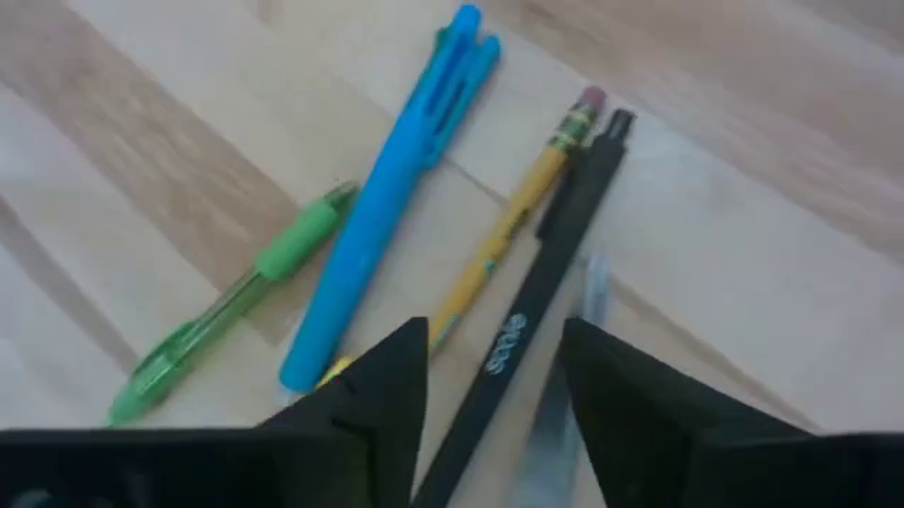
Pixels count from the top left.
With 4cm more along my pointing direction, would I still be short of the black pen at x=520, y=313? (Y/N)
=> N
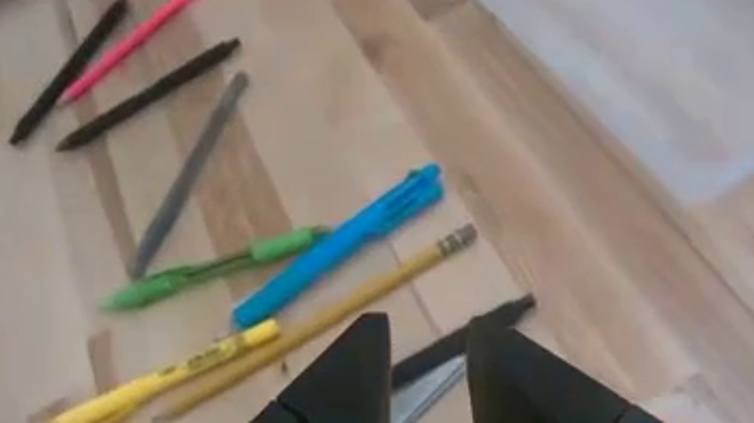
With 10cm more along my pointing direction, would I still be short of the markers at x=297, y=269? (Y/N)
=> Y
